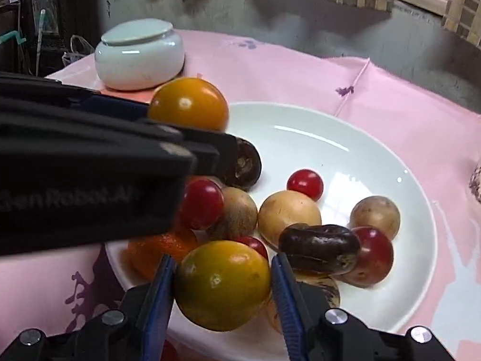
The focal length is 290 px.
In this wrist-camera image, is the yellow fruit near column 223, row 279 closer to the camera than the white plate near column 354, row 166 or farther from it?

Closer

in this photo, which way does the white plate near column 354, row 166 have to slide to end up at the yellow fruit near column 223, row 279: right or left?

Left

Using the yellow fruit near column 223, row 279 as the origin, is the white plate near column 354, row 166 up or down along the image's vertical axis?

Up

